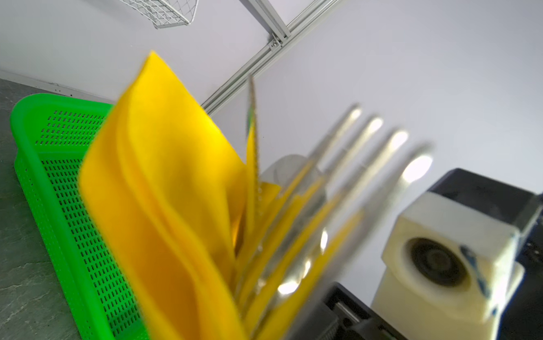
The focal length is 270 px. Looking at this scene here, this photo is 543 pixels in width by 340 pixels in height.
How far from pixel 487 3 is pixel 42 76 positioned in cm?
94.0

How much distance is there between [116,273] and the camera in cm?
41.5

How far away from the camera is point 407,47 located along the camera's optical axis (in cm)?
70.4

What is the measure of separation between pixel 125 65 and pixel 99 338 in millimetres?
625

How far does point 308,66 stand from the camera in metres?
0.78

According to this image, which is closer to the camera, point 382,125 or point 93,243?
point 93,243

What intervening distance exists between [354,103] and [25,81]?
2.345 feet

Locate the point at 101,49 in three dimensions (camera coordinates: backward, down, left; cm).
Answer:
(-51.3, -22.6, 34.2)

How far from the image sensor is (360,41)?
738 millimetres

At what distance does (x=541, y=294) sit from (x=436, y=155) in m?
0.60

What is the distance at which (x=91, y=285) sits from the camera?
287 millimetres

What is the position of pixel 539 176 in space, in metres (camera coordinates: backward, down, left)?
(-0.637, 0.012, -0.548)

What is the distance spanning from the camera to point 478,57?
66.3 cm

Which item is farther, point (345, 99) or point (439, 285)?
point (345, 99)

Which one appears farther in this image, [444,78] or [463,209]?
[444,78]

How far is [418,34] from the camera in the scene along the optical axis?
0.70 m

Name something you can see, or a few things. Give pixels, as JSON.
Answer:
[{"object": "utensils", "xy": [361, 181]}]

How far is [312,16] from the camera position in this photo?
746mm
